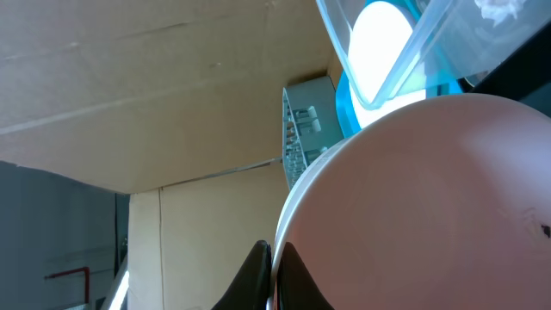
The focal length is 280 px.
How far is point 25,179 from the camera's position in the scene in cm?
236.8

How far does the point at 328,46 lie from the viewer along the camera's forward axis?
0.55 meters

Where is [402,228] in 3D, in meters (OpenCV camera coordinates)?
(0.060, 0.035, 0.130)

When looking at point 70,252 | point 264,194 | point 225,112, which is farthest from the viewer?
point 70,252

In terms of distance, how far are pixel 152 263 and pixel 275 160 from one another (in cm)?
65.4

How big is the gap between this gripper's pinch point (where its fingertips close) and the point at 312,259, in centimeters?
2.9

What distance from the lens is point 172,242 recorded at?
1.16 meters

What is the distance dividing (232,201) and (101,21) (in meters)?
0.93

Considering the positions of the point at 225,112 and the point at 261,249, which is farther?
the point at 225,112

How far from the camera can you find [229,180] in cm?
126.4

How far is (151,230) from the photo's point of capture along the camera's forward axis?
3.865ft

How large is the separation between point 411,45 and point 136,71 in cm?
47.7

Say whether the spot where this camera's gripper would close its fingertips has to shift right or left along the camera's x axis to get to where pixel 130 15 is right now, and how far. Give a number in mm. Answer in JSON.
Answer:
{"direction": "left", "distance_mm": 199}

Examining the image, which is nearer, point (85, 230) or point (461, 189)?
point (461, 189)

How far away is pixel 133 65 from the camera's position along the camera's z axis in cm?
47.8

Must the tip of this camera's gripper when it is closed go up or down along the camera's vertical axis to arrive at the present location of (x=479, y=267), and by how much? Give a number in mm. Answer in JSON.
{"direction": "down", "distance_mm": 19}

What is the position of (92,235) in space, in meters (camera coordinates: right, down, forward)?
(-1.729, 0.784, 2.654)

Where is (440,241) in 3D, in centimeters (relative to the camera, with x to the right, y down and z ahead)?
(8.0, 4.2, 13.3)

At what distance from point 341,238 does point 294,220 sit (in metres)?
0.04

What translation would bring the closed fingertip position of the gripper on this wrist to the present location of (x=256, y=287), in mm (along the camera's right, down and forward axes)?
(-3, -4, -31)

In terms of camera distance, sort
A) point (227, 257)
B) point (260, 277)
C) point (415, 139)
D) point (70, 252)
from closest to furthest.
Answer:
1. point (260, 277)
2. point (415, 139)
3. point (227, 257)
4. point (70, 252)

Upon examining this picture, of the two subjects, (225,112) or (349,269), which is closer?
(349,269)

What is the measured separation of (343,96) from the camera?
0.53 metres

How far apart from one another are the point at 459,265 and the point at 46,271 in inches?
125.30

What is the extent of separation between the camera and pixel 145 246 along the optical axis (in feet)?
3.78

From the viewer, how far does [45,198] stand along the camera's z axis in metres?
2.47

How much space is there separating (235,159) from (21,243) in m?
2.33
